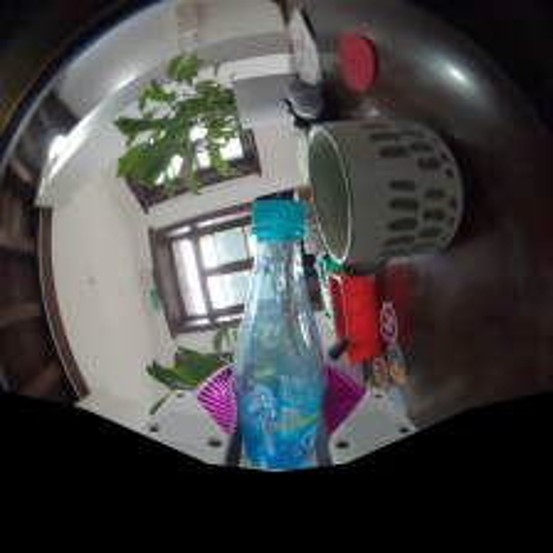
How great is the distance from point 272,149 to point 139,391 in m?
4.317

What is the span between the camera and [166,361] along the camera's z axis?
332.7 cm

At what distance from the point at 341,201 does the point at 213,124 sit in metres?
0.482

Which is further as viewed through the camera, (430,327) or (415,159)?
(430,327)

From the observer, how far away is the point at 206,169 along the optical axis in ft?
9.892

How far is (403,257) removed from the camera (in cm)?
21.4

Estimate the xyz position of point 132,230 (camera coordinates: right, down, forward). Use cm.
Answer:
(-249.2, -76.0, 301.1)

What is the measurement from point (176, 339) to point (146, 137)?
322.8 cm

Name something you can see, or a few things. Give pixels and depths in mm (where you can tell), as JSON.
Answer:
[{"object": "leafy plant", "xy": [178, 124], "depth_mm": 418}, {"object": "red cup", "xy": [361, 312], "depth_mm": 309}, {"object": "window", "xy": [203, 257]}, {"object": "clear plastic water bottle", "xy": [277, 346]}, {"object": "green mug", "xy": [391, 188], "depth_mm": 109}, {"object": "light blue cap", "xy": [277, 223]}]

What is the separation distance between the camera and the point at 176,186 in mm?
2985

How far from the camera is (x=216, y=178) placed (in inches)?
120.00

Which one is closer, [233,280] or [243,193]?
[243,193]

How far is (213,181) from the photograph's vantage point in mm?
3050

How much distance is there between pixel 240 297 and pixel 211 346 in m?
0.998

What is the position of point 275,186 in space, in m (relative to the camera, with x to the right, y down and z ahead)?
(-0.040, -1.365, 3.122)

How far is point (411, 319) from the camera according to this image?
8.55 inches

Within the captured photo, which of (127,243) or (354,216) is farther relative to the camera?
(127,243)

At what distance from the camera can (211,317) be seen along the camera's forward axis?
3.569 meters
